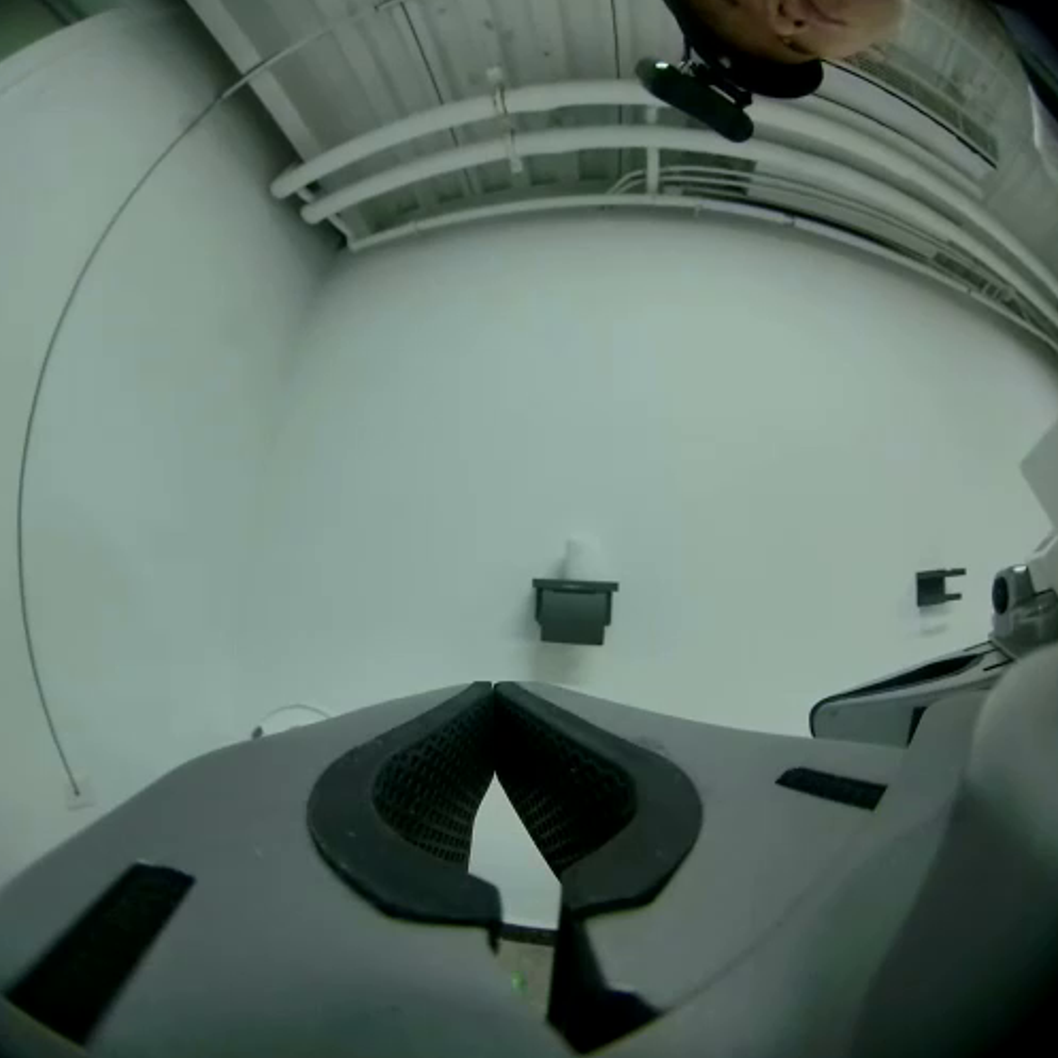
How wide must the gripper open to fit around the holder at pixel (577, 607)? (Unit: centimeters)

15cm.

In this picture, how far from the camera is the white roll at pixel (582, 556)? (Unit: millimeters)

680mm.

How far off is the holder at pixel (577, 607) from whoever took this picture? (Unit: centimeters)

62cm.

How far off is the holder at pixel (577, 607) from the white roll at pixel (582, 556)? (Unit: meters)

0.12m.

